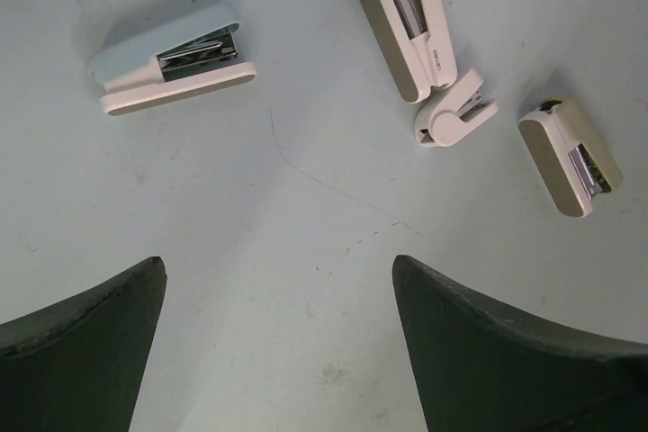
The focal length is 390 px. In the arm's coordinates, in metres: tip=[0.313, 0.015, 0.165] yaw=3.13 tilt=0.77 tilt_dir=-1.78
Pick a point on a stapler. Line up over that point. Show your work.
Stapler: pixel (174, 63)
Where the gripper would land: (242, 214)
Gap right in the image: about -0.046 m
Gap up in the image: about 0.103 m
Image right, in the arm's axes = (cos(yaw), sin(yaw)) = (cos(3.13), sin(3.13)) = (-1.000, 0.012)
Image up, in the arm's axes = (-sin(yaw), cos(yaw)) = (-0.012, -1.000)
Move = gap right * image right + gap up * image up = -0.046 * (-1.000, 0.012) + 0.103 * (-0.012, -1.000) = (0.045, -0.104) m
New position = tip + move = (0.313, 0.015) + (0.045, -0.104) = (0.358, -0.089) m
Distance to move = sqrt(0.045^2 + (-0.104)^2) = 0.113 m
Already lined up (within 0.02 m)? 0.113 >= 0.02, so no
